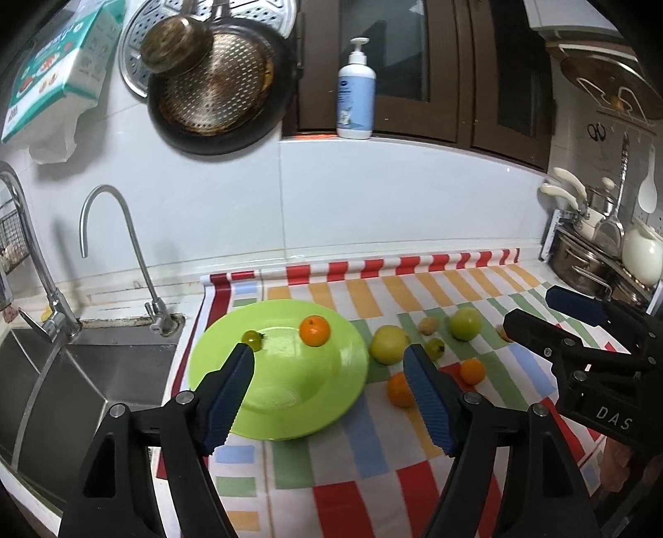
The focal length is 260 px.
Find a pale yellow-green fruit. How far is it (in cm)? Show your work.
Location: (388, 346)
Opposite edges: (380, 363), (397, 326)
Apparent span = sqrt((397 - 380)**2 + (363 - 326)**2) = 41 px
Actual span ~ 4.9 cm
Distance = focal length * actual span / apparent span = 260 * 4.9 / 41 = 31.1 cm
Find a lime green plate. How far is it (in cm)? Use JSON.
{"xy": [302, 387], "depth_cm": 27.6}
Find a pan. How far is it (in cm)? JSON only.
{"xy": [215, 109], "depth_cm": 25.9}
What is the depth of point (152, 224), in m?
0.36
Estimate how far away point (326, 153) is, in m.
0.37
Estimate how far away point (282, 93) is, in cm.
28.2
